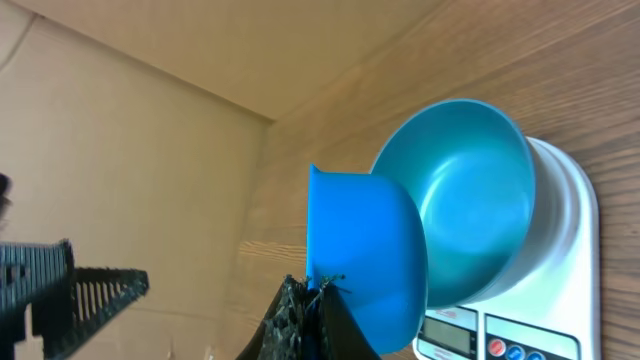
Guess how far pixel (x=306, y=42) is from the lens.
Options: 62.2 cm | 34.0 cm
62.2 cm

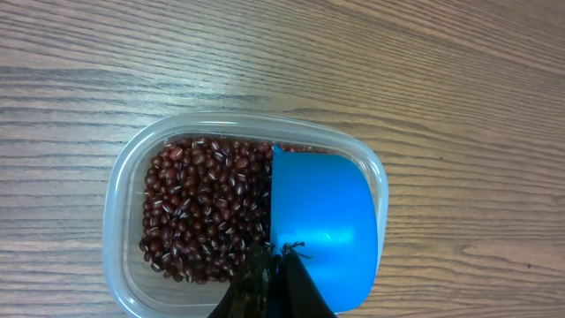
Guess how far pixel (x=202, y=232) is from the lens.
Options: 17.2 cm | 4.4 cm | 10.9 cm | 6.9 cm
17.2 cm

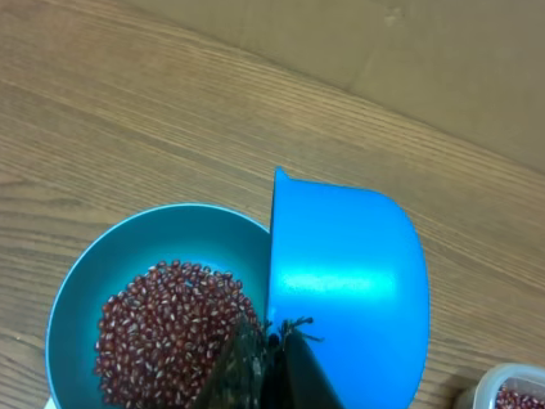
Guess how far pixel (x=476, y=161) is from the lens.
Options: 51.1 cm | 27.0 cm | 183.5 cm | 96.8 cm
51.1 cm

